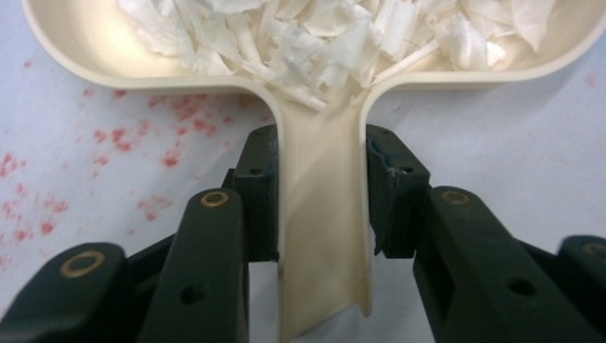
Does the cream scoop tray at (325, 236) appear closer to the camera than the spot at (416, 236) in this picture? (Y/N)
N.
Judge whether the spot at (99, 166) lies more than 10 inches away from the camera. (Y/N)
N.
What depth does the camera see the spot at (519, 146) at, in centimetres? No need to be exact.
11 centimetres.
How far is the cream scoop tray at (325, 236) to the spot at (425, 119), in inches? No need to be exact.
About 2 inches.
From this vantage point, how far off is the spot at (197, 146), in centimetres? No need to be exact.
The spot at (197, 146) sits about 11 centimetres away.
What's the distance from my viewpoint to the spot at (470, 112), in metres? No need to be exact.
About 0.11 metres.
